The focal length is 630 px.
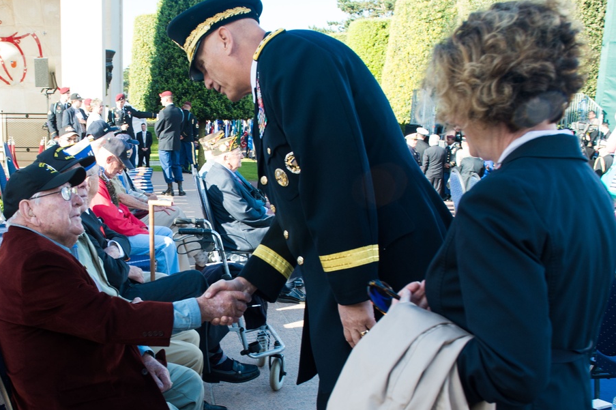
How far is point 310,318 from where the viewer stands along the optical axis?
2066mm

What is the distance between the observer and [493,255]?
1133 mm

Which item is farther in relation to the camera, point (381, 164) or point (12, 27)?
point (12, 27)

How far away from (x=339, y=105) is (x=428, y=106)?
0.86ft

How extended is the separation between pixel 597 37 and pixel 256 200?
52.5 ft

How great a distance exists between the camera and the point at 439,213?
205 centimetres

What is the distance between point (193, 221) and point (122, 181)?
125 inches

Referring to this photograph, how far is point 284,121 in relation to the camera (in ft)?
5.96

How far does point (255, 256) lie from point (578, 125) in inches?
546

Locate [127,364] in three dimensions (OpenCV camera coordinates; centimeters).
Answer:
(-66, 58, 229)

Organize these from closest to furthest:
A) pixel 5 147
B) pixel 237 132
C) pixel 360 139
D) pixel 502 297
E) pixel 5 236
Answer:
1. pixel 502 297
2. pixel 360 139
3. pixel 5 236
4. pixel 5 147
5. pixel 237 132

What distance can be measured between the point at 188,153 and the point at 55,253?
1375 cm

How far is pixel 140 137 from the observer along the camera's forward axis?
1620 centimetres

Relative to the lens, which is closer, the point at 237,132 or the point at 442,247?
the point at 442,247

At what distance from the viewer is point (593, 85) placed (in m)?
18.0

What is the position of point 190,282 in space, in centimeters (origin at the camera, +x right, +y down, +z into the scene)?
(-68, 45, 365)

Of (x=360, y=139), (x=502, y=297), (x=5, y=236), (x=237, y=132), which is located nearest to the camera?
(x=502, y=297)

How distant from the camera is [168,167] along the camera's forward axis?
13273mm

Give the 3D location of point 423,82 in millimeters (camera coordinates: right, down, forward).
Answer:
(268, -285, 1462)

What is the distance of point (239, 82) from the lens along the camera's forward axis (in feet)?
6.91

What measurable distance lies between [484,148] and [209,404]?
2.74 meters

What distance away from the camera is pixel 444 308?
1.32 meters
